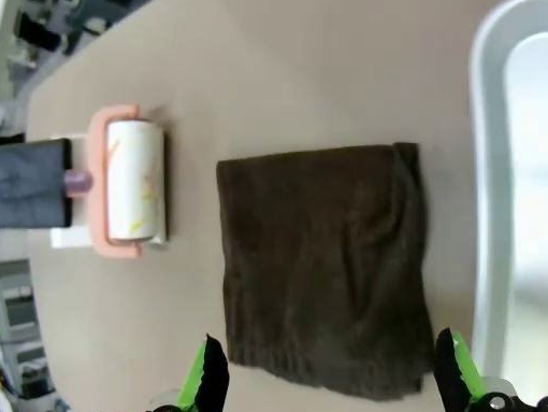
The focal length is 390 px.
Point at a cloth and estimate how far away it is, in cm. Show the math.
Position in the image: (320, 269)
Endpoints: (319, 149), (332, 391)
Size in pixels = √((332 − 319)² + (391 − 149)²) = 242 px
Physical size ≈ 16.9 cm
Distance from the camera = focal length × physical size / size in pixels = 390 × 16.9 / 242 = 27.2 cm
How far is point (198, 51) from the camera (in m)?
0.33
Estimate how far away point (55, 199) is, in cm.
30.3
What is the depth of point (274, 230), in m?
0.28
